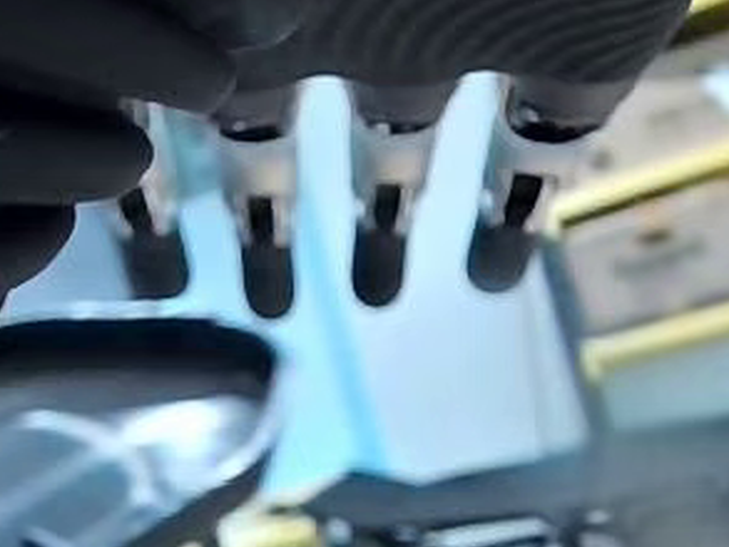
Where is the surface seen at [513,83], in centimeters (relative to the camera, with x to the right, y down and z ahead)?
(2.0, -2.5, 11.1)

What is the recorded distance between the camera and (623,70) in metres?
0.108

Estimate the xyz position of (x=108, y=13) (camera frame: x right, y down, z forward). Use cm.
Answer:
(-1.9, -1.9, 5.8)

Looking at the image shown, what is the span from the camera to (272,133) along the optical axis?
5.37 inches

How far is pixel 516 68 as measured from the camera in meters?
0.104

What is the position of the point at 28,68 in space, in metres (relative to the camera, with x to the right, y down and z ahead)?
(-0.025, -0.015, 0.057)

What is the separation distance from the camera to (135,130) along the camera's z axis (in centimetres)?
7.6

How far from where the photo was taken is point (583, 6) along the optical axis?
0.092 meters

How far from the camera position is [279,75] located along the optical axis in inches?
4.24

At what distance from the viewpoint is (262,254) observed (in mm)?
179

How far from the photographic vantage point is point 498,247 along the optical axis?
0.606 feet

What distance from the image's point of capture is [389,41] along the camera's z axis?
97mm
